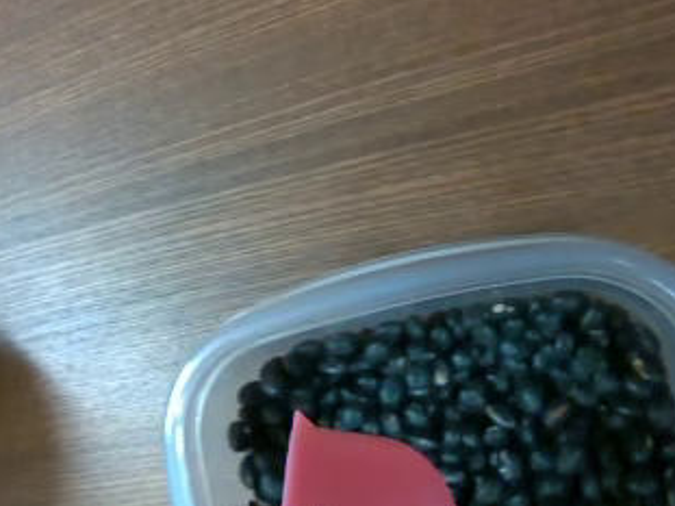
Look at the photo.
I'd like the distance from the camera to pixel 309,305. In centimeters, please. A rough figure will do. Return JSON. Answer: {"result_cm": 20}
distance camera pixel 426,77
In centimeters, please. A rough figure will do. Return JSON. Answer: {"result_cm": 27}
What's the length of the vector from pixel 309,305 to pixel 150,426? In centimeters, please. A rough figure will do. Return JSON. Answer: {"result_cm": 13}
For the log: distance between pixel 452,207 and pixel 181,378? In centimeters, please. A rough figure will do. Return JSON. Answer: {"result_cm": 12}
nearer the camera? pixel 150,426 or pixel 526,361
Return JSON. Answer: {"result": "pixel 526,361"}
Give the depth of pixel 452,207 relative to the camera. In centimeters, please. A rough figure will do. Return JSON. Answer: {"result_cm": 26}
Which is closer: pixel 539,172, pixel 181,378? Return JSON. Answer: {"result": "pixel 181,378"}
